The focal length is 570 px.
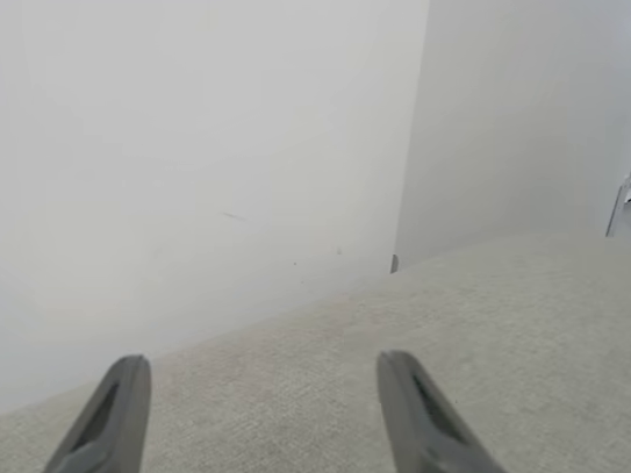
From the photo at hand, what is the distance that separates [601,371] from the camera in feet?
0.967

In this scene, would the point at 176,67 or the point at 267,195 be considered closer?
the point at 176,67

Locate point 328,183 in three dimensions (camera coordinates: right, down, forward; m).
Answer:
(0.012, -0.056, 0.597)

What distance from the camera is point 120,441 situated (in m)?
0.083

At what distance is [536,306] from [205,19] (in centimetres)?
31.3

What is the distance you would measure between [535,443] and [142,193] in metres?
0.322

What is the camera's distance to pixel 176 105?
43.9 cm

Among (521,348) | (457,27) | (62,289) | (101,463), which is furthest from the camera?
(457,27)

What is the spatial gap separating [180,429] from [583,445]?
0.166m

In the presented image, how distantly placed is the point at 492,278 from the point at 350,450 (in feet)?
0.736

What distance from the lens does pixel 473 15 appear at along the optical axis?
2.341 ft

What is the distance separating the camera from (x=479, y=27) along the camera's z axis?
2.398 ft

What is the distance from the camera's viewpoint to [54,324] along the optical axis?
0.403m

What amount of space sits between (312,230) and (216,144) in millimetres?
159

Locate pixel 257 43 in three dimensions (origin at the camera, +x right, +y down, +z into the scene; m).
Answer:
(-0.049, -0.161, 0.484)

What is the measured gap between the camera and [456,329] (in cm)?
33.0

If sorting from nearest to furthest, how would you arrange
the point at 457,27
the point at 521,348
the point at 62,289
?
the point at 521,348
the point at 62,289
the point at 457,27

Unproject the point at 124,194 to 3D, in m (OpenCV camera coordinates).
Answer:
(-0.144, -0.033, 0.424)

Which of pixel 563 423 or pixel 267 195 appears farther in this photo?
pixel 267 195

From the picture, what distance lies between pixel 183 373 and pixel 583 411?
7.35 inches

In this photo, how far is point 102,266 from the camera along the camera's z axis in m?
0.423

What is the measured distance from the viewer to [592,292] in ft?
1.302

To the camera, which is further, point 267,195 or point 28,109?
point 267,195
